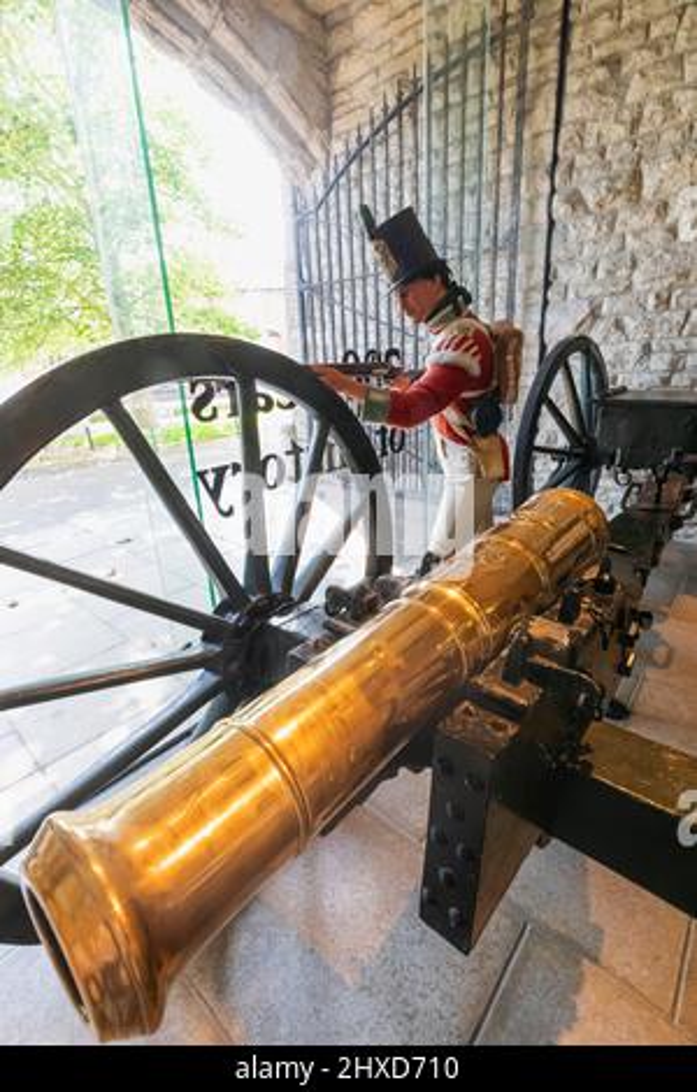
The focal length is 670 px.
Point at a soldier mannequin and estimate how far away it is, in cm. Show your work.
Position in the image: (440, 384)
Opposite edges: (403, 212), (468, 537)
Span in the image = sqrt((468 - 403)^2 + (537 - 212)^2) = 331 px
Physical span ≈ 111.6 cm
Distance = focal length * physical span / span in the image = 670 * 111.6 / 331 = 225.9 cm
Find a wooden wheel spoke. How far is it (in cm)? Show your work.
Position in the image: (252, 493)
Opposite edges: (245, 377), (259, 593)
Span in the image = sqrt((259 - 245)^2 + (593 - 377)^2) = 216 px
Physical span ≈ 55.8 cm
Distance = focal length * physical span / span in the image = 670 * 55.8 / 216 = 173.1 cm
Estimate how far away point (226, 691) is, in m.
1.566
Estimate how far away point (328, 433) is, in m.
1.816
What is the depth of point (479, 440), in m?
2.439
